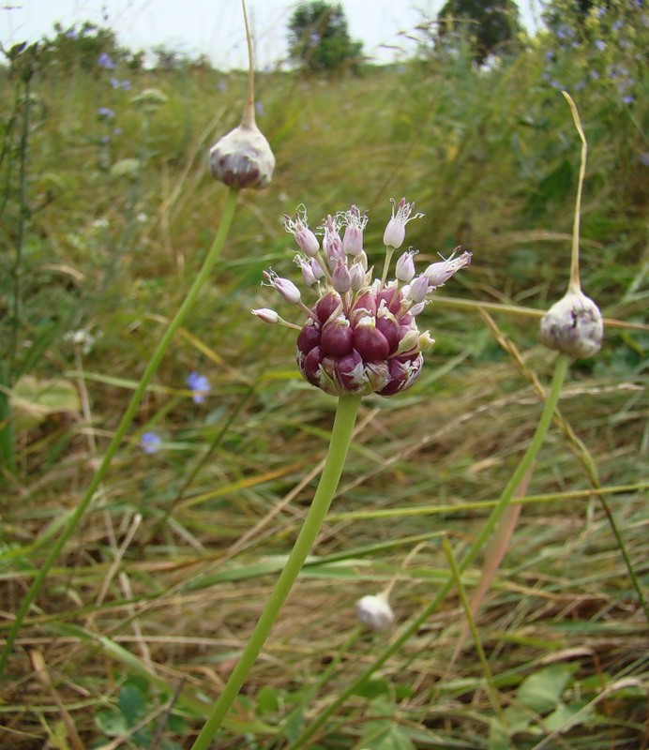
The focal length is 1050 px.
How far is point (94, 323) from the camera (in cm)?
84.9
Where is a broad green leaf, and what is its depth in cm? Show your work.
Position in the image: (41, 400)
Opposite edges: (11, 407), (77, 393)
Apparent size = sqrt((77 - 11)^2 + (407 - 393)^2) = 67 px
Actual size: about 4.5 cm
Distance from the camera = focal length * actual size / apparent size = 1050 * 4.5 / 67 = 70.5 cm
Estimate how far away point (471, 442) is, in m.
0.861
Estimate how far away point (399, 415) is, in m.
0.884
